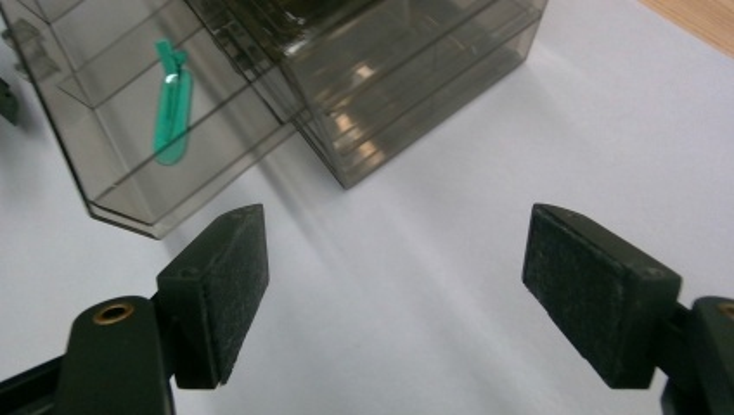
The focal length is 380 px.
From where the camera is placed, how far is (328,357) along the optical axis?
7.18 inches

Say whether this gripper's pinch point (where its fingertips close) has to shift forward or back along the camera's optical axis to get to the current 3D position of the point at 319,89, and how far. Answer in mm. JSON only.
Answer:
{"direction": "forward", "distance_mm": 22}

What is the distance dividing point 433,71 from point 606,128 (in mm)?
105

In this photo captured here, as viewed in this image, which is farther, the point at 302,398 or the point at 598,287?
the point at 302,398

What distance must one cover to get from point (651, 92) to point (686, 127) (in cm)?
2.5

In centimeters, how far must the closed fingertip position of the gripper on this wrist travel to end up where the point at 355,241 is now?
9.0

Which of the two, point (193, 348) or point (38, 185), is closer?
point (193, 348)

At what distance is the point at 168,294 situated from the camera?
0.217ft

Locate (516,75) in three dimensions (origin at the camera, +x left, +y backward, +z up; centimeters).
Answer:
(-8.9, -22.1, 7.8)

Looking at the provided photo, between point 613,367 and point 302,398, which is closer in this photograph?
point 613,367

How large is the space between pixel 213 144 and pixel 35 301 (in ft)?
0.592

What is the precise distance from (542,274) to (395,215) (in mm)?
113

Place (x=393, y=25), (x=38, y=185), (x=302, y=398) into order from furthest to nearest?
(x=38, y=185) > (x=302, y=398) > (x=393, y=25)

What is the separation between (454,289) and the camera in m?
0.185

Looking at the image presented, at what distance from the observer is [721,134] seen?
0.629ft

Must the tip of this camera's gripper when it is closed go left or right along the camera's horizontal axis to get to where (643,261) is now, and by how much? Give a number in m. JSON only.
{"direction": "right", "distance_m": 0.042}

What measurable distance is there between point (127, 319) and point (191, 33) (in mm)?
270

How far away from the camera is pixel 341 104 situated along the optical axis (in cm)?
14.9

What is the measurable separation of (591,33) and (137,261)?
29.8 centimetres

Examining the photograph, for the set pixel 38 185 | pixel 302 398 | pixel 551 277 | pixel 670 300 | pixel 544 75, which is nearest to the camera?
pixel 670 300

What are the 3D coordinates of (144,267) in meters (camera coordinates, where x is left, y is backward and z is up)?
(0.126, -0.213, -0.034)

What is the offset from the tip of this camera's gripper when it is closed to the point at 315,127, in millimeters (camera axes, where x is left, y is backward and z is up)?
(30, -46, 40)

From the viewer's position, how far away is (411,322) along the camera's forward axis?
18.2cm

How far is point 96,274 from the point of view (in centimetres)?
21.6

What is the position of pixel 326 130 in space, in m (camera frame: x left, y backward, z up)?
(0.017, -0.156, 0.032)

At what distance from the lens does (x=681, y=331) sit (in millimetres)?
64

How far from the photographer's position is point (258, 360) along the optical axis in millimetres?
186
